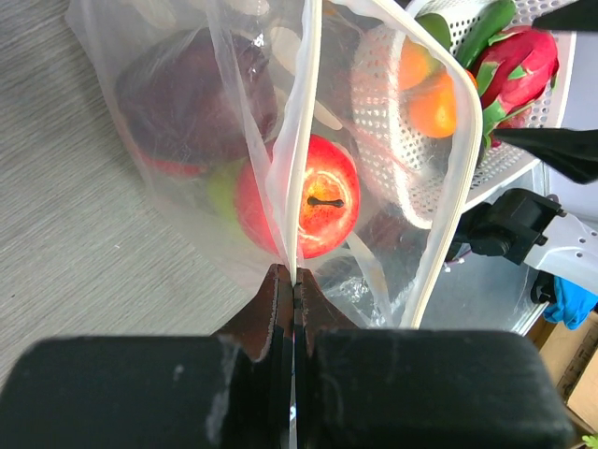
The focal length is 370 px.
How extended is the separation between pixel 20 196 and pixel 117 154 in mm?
74

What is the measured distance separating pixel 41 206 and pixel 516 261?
50.9 cm

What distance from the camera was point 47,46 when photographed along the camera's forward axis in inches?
9.87

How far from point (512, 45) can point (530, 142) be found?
241 millimetres

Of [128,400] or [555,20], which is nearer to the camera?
[128,400]

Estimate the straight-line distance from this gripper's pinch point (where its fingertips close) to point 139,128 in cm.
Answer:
21.7

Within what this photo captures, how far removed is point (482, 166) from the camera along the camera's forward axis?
1.701 ft

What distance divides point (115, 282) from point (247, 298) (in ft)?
0.451

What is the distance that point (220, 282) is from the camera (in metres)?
0.379

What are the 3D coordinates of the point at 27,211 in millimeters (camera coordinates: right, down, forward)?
(-203, -11, 270)

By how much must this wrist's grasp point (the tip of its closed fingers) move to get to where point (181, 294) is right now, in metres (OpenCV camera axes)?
(-0.112, 0.048, 0.209)

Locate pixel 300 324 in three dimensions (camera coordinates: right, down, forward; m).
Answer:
(0.000, 0.023, 0.088)

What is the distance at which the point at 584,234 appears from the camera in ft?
1.351

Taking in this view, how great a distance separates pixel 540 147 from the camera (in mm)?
274

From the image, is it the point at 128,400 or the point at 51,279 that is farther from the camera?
the point at 51,279

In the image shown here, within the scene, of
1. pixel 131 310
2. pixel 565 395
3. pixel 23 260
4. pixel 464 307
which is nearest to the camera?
pixel 23 260

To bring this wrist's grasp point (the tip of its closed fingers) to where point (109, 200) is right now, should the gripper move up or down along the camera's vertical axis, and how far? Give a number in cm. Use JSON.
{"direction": "up", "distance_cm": 4.0}

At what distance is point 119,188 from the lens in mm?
301

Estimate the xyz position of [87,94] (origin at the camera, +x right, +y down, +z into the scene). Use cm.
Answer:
(-15.9, -9.9, 27.1)

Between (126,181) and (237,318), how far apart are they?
255 millimetres

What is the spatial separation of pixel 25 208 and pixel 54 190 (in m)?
0.023

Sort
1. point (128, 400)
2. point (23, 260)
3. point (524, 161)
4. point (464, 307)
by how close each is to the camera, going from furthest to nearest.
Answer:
point (464, 307)
point (524, 161)
point (23, 260)
point (128, 400)

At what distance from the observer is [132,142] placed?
297 millimetres

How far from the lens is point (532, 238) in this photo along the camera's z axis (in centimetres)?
42.2

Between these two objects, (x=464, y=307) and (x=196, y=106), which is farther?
(x=464, y=307)

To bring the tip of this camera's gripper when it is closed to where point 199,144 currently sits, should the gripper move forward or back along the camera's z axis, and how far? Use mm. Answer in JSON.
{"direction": "forward", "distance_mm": 167}

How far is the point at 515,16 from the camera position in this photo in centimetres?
47.2
